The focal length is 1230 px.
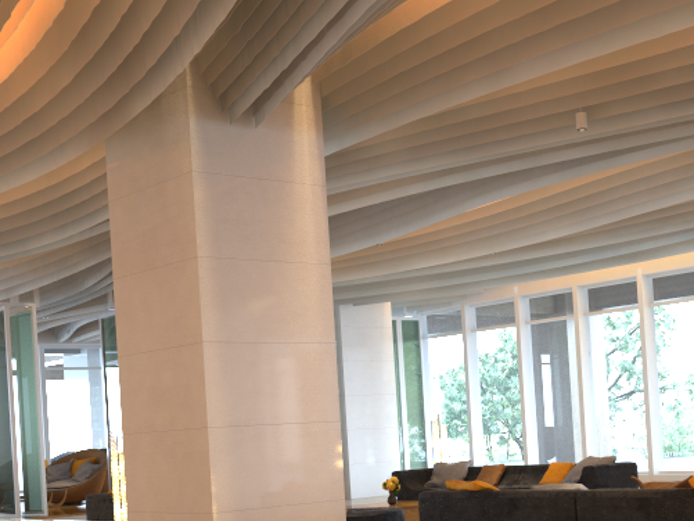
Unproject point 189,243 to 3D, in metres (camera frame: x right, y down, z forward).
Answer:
(-1.16, -0.12, 9.19)

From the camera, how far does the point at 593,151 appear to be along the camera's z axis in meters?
11.1

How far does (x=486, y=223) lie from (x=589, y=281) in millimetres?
5492

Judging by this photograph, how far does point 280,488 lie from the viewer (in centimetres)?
924

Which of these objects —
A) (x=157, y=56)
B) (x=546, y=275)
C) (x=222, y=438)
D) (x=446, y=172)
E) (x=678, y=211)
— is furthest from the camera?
(x=546, y=275)

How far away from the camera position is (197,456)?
9.01 m

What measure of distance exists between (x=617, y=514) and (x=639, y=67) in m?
3.44

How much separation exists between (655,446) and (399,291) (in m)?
4.97

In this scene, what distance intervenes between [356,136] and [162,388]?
2.60m

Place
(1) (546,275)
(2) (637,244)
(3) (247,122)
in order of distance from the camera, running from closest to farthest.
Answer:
1. (3) (247,122)
2. (2) (637,244)
3. (1) (546,275)

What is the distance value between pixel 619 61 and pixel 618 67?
0.17 metres

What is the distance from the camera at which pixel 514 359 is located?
22.6m

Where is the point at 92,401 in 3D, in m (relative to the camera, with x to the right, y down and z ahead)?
(-5.67, 3.13, 27.42)

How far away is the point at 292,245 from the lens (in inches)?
381

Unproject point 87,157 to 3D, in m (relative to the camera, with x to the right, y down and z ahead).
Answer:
(-2.45, -0.96, 11.98)

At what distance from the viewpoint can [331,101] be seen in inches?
396

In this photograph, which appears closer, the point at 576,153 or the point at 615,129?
the point at 615,129

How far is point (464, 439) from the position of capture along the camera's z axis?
23451 mm

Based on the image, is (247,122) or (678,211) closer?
(247,122)

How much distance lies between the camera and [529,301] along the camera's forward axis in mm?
22366

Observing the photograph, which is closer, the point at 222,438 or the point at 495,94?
the point at 222,438

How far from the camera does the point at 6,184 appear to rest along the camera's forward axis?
11.3 meters

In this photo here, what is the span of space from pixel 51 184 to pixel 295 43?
5.53 meters
